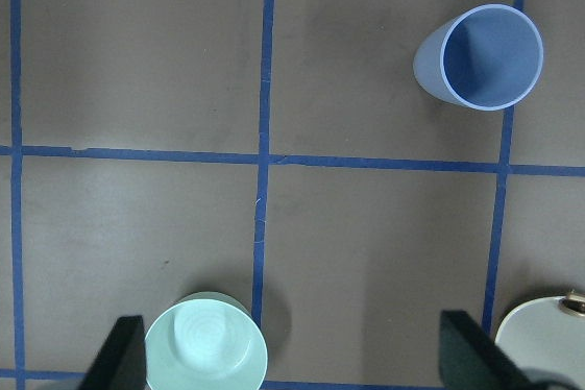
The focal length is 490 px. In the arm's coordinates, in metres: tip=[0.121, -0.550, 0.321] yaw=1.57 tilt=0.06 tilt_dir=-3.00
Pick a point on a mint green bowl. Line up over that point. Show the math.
Mint green bowl: pixel (206, 352)
Going straight down, the gripper lands at: (269, 189)
Offset right in the image ≈ -0.068 m
Offset up in the image ≈ -0.169 m
Image right, in the arm's axes = (cos(yaw), sin(yaw)) = (cos(1.57), sin(1.57)) = (0.001, 1.000)
Image up, in the arm's axes = (-sin(yaw), cos(yaw)) = (-1.000, 0.001)
Move = offset right × image right + offset up × image up = -0.068 × (0.001, 1.000) + (-0.169) × (-1.000, 0.001) = (0.169, -0.068) m
Target = tip + move = (0.121, -0.550) + (0.169, -0.068) = (0.290, -0.618) m
Length of the move = √(0.169² + (-0.068)²) = 0.182 m
Lined up already (within 0.02 m)? 0.182 ≥ 0.02, so no
